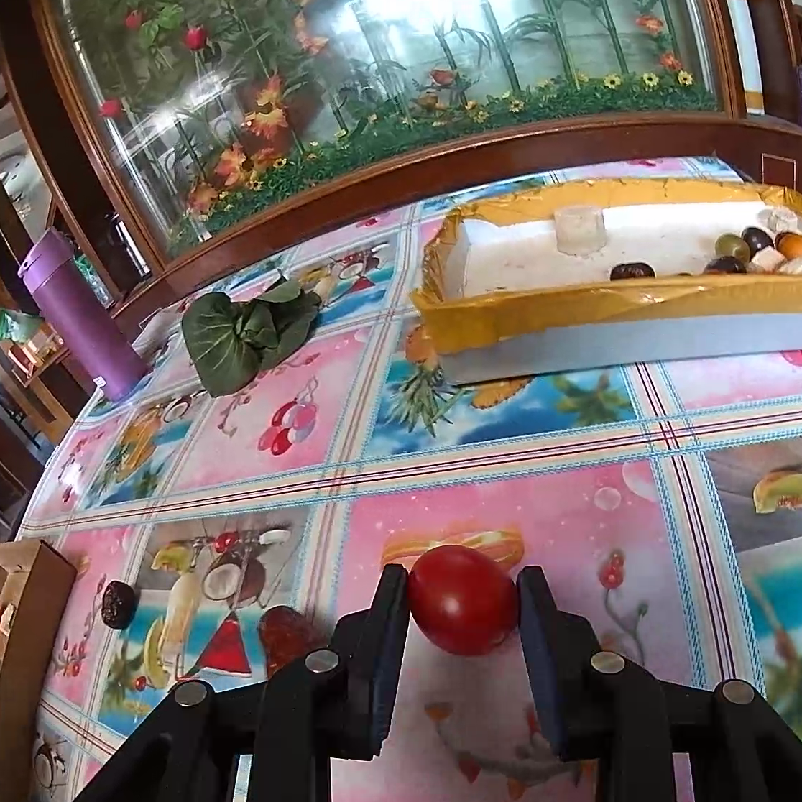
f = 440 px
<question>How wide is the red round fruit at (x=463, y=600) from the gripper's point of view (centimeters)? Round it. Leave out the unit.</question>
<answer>3</answer>
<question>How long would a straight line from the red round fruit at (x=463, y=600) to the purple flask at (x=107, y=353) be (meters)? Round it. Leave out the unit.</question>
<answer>0.50</answer>
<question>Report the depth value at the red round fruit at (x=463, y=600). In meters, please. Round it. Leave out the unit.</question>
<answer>0.11</answer>
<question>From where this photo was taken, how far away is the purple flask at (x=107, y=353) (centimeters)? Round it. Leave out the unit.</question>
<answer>37</answer>
